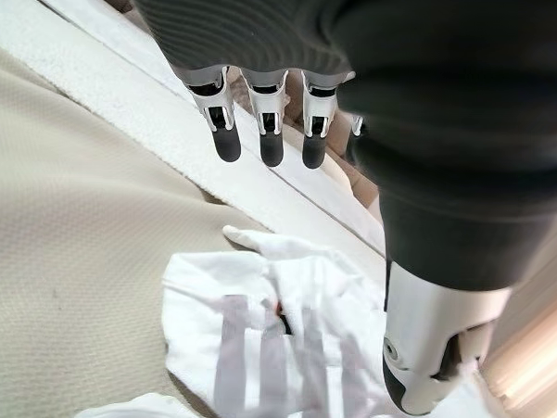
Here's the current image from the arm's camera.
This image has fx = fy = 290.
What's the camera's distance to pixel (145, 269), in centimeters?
16.3 cm.
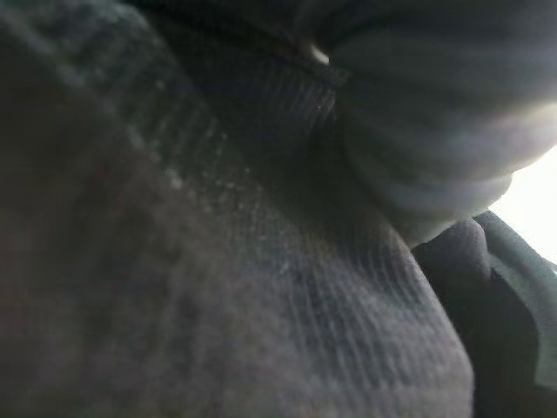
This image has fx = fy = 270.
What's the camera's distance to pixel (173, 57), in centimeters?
7.6 cm.
